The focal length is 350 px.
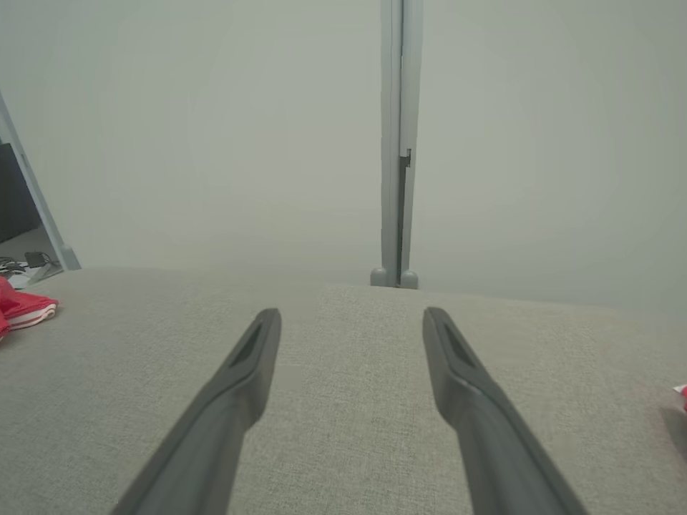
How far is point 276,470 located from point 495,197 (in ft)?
2.024

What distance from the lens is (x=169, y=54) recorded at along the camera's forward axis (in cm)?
74.0

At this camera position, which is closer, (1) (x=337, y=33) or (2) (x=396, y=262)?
(1) (x=337, y=33)

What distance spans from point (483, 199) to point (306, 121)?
1.247 feet

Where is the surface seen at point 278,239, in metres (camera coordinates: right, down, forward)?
(-0.158, -0.041, 0.859)

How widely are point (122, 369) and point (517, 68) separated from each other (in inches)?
27.43

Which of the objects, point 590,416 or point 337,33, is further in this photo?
point 337,33

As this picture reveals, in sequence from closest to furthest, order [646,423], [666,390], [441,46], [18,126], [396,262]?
[646,423] → [666,390] → [441,46] → [396,262] → [18,126]

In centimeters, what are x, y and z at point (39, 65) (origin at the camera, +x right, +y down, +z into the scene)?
(-70.8, -44.8, 82.7)

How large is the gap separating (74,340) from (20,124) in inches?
34.21

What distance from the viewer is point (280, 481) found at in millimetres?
228

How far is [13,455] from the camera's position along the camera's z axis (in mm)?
257

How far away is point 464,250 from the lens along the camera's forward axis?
2.431ft

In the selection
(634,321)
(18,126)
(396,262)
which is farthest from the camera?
(18,126)

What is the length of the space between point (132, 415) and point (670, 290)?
89.3cm

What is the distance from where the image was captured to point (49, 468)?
0.807ft

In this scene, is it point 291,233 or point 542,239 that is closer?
point 542,239

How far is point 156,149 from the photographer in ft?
2.771

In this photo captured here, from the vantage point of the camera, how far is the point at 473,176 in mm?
676

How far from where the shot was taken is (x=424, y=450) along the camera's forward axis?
243mm

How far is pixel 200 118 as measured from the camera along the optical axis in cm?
78.1

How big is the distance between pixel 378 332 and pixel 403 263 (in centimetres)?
43.8

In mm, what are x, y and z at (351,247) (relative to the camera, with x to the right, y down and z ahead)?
(17, -23, 815)
